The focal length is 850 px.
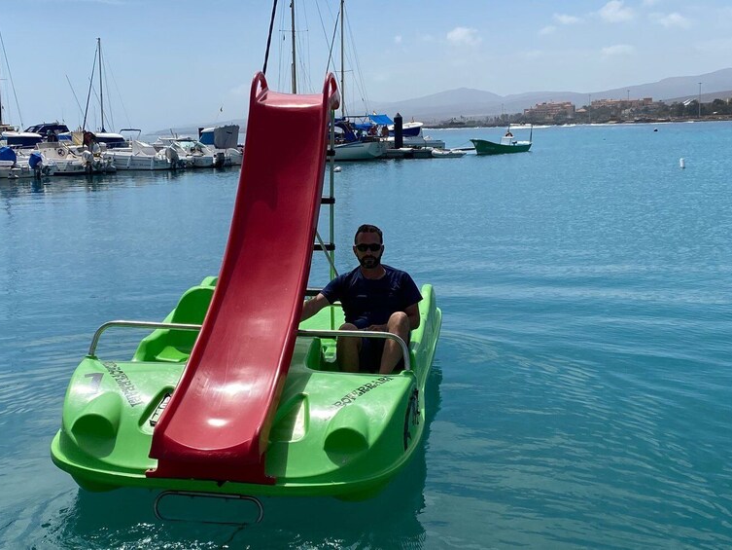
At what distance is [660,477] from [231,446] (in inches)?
132

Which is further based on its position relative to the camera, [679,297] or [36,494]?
[679,297]

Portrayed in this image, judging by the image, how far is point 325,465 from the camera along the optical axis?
17.5ft

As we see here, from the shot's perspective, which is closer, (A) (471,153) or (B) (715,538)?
(B) (715,538)

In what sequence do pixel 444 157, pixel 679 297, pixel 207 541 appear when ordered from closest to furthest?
1. pixel 207 541
2. pixel 679 297
3. pixel 444 157

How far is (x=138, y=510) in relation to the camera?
5841 mm

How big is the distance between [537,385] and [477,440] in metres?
1.72

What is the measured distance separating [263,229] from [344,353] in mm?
1240

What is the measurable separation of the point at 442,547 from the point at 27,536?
108 inches

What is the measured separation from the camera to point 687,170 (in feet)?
154

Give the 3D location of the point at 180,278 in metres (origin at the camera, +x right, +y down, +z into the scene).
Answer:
(-3.49, 0.07, 15.96)

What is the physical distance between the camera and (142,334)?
35.8 ft

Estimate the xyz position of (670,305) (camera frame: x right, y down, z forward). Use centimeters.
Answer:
(440, 44, 1232)

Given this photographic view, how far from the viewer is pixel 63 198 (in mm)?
37065

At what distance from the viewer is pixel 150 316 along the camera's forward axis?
12.4m

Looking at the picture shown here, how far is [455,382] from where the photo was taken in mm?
8879

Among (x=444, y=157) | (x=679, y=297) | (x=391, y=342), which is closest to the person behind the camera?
(x=391, y=342)

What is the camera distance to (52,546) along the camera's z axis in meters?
5.47

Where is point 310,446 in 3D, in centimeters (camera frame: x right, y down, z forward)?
(-36, 110, 548)

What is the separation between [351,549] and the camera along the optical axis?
17.7ft

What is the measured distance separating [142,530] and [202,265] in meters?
12.7

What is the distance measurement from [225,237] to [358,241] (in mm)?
17062
